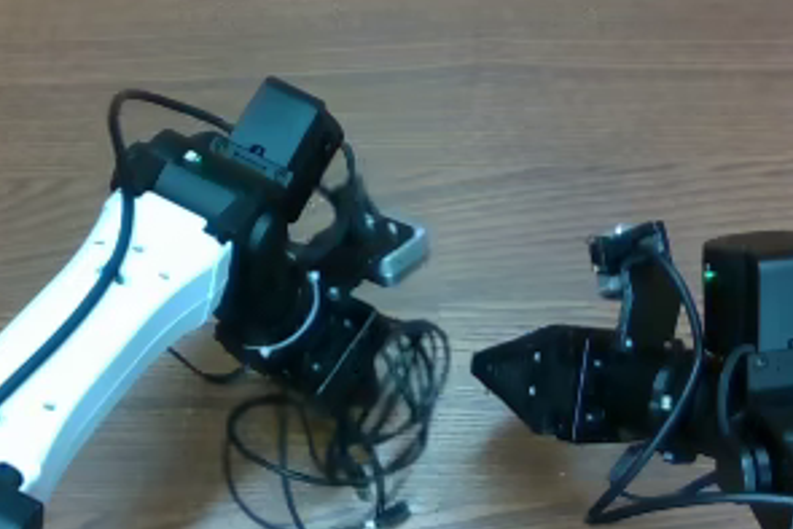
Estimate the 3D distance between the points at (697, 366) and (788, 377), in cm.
6.5
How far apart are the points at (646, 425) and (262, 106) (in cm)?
28.2
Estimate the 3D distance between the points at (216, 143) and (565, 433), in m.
0.259
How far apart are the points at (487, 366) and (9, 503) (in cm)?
41.1
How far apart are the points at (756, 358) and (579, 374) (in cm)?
10.7
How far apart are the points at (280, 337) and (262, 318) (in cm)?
2.2
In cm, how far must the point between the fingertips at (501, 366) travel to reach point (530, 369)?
2.1
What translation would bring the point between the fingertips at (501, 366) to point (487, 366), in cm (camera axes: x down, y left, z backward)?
0.0, 1.3, 2.2
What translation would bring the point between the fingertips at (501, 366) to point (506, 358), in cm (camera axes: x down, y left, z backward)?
-0.6, 0.4, 3.7
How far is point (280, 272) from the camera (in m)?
0.694
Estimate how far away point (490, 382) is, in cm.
78.2
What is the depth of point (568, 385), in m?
0.726
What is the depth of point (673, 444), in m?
0.693
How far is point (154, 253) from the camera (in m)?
0.554
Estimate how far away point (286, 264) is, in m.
0.701
